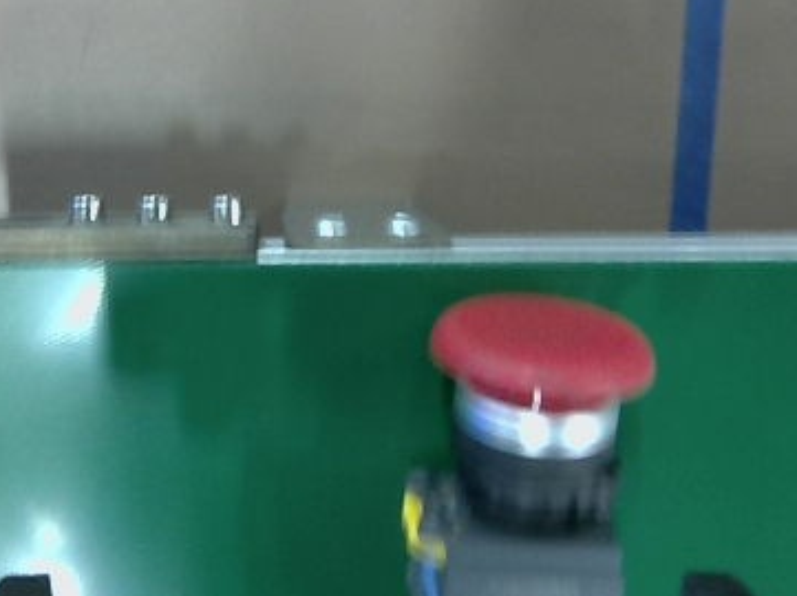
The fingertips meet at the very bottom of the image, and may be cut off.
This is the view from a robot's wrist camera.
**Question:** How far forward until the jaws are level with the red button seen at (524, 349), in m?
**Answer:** 0.043

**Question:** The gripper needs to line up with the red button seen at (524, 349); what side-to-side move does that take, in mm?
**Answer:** right by 31

